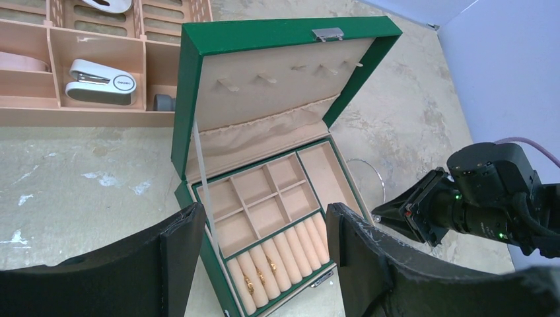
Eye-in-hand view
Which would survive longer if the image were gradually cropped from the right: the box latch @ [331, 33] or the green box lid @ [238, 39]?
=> The green box lid.
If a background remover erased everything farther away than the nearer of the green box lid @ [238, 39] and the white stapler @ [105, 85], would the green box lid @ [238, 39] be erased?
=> No.
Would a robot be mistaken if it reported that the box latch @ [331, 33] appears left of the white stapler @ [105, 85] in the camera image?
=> Yes.
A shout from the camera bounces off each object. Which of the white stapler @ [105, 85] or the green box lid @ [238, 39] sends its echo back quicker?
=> The green box lid.
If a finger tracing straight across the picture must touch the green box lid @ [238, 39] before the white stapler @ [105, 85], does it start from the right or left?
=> Right.
